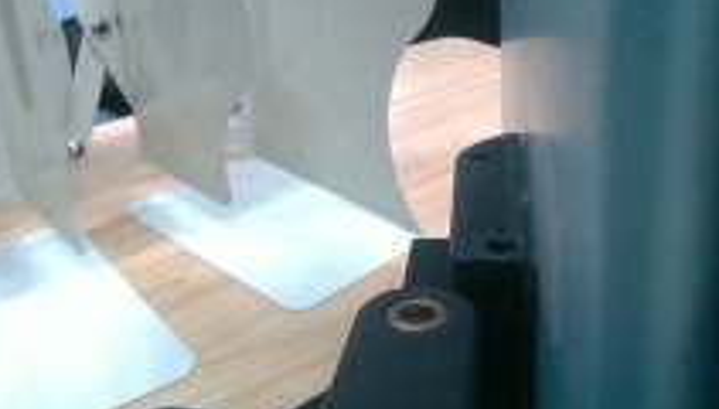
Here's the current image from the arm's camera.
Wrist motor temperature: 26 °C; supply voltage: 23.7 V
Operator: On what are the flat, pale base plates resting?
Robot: On the wood-grain surface
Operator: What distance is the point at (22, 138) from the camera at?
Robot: About 35.4 cm.
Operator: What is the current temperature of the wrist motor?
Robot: The wrist motor temperature is 26 °C.
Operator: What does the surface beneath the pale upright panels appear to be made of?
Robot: Wood or wood-effect laminate
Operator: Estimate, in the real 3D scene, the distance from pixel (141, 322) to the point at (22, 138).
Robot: About 10.1 cm.
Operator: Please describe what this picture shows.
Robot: The picture shows pale upright panels with flat bases standing on a wood-grain surface, with black gripper parts and a blurry bluish-grey surface on the right.
